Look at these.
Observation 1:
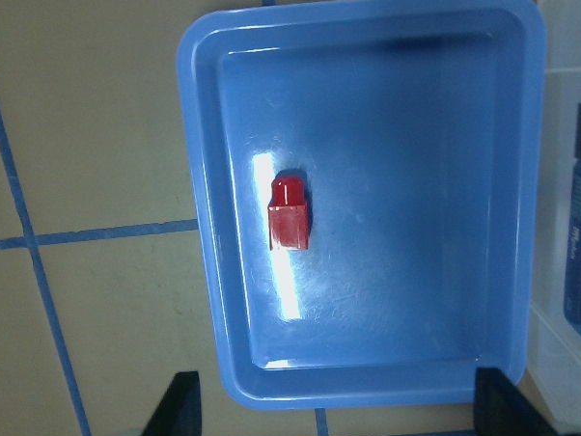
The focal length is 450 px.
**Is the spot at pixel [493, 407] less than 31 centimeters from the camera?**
yep

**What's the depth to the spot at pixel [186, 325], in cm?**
roughly 42.9 centimeters

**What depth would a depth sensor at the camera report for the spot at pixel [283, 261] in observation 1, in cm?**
roughly 39.9 centimeters

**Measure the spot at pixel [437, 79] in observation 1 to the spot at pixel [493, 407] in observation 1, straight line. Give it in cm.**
roughly 27.2 centimeters

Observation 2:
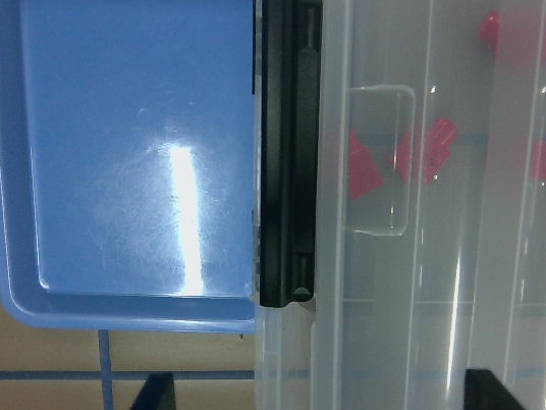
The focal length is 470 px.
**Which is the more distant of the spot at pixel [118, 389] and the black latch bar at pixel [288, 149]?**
the spot at pixel [118, 389]

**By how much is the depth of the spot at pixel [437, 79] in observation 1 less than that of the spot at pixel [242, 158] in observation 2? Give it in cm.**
9.6 centimeters

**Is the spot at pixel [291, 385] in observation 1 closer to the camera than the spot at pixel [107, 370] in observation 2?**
yep

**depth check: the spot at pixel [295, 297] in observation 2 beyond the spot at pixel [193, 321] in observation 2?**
nope

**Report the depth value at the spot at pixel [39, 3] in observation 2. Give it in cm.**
roughly 41.2 centimeters

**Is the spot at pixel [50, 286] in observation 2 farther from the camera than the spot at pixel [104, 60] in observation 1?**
yep

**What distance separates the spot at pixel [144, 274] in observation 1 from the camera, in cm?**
roughly 41.7 centimeters

